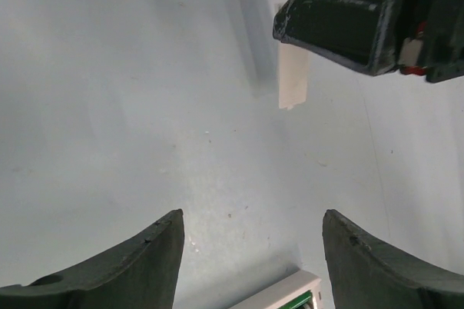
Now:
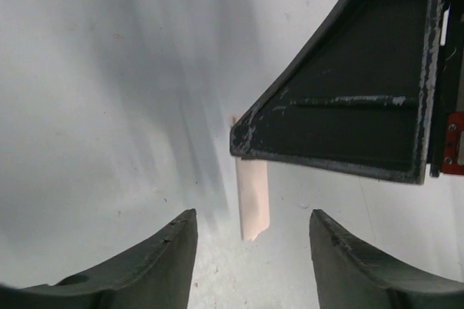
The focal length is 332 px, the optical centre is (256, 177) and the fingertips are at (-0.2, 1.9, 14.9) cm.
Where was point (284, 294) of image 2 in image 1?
[302, 238]
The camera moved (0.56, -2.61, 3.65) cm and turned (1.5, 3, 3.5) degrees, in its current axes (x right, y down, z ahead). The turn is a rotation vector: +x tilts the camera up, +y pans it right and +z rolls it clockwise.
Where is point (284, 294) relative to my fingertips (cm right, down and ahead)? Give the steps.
Match in image 1: (302, 238)
Lens distortion: small
Without the rotation = (302, 238) rotated by (-1.5, -3, -3.5) degrees = (288, 244)
Disparity in y = 244 - 294 = -50 px
Pixels from centre = 244 - 177 = 67 px
Depth = (focal length * move down - pixels from centre * move ahead) / disparity = (332 * (-2.61) - 67 * 3.65) / (-50) = (-866.52 - 244.55) / (-50) = -1111.07 / (-50) = 22.2 cm
Right of the camera = (x - centre x) * depth / focal length = (284 - 256) * 22.2 / 332 = 1.9 cm
Down from the camera = (y - centre y) * depth / focal length = (294 - 177) * 22.2 / 332 = 7.8 cm
Offset = (right, down, depth) - fingertips = (1.9, 7.8, 22.2) - (-0.2, 1.9, 14.9) = (2.1, 5.9, 7.3) cm
Between the fingers? no
